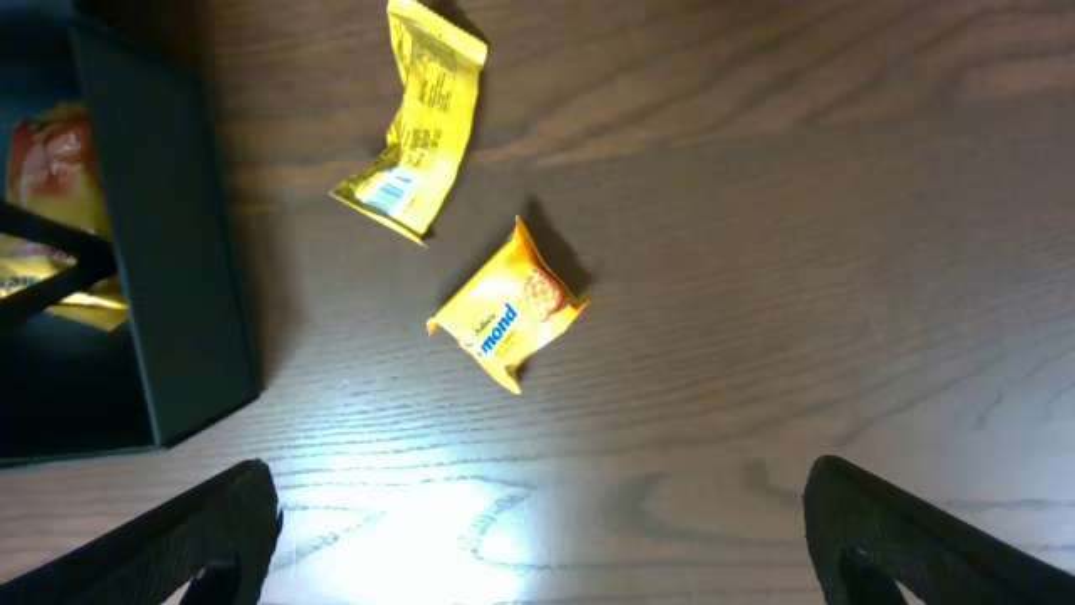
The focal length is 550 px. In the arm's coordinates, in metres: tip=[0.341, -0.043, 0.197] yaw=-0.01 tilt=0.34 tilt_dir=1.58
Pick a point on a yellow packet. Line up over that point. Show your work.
Yellow packet: pixel (513, 310)
Spot straight below the gripper: (536, 338)
Error right in the picture ≈ -0.012 m
Error up in the picture ≈ 0.015 m
Picture right, in the arm's axes = (cos(yaw), sin(yaw)) = (cos(-0.01), sin(-0.01)) = (1.000, -0.010)
Picture up, in the arm's axes = (-sin(yaw), cos(yaw)) = (0.010, 1.000)
Move = error right × picture right + error up × picture up = -0.012 × (1.000, -0.010) + 0.015 × (0.010, 1.000) = (-0.012, 0.015) m
New position = tip + move = (0.341, -0.043) + (-0.012, 0.015) = (0.329, -0.028) m
Distance to move = √((-0.012)² + 0.015²) = 0.019 m
Lined up to begin with (within 0.02 m)? 0.019 < 0.02, so yes
